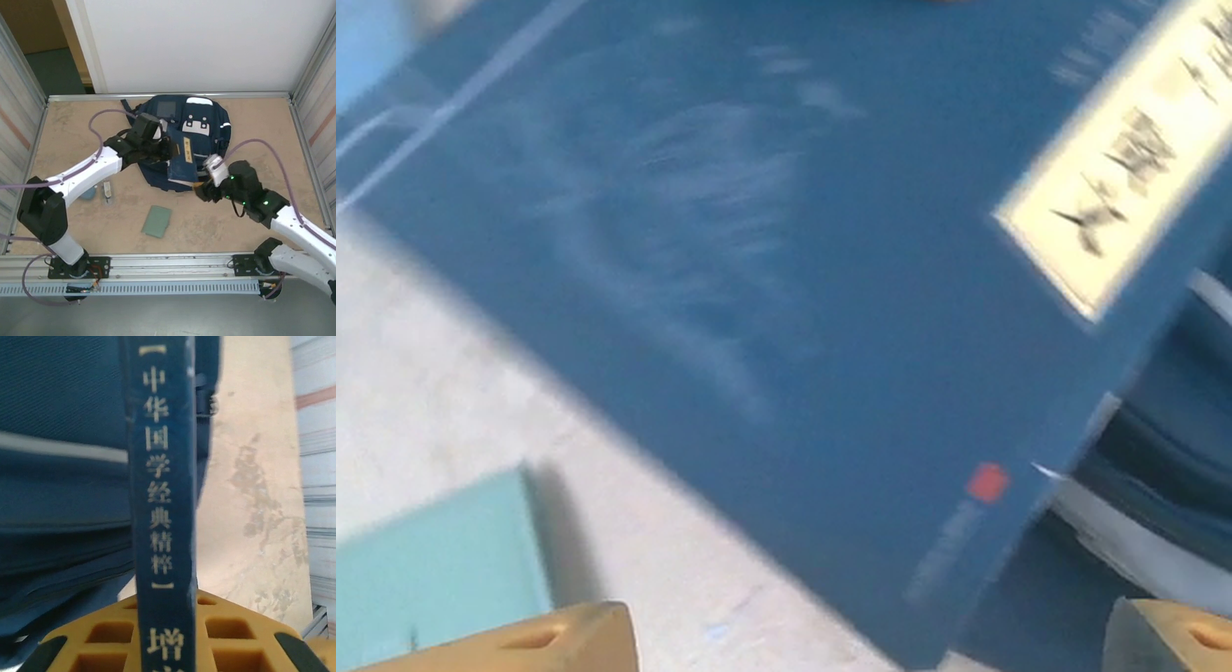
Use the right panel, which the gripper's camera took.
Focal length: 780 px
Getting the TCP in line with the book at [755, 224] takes 0.8 inches left and 1.3 inches up.
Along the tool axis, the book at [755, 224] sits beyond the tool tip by 2.3 inches.
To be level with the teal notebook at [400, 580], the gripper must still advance 4.9 inches.
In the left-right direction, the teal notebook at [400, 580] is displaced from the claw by 6.2 inches left.
